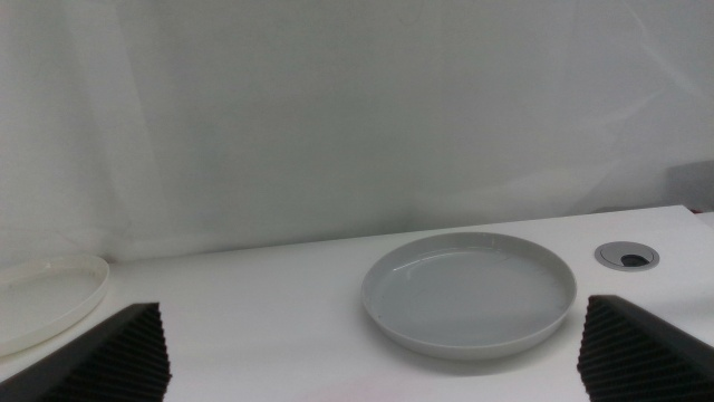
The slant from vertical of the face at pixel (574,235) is 90 deg.
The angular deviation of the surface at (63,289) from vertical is 88 deg.
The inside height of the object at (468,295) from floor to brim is 0.6 inches.
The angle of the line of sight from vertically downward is 68 deg.
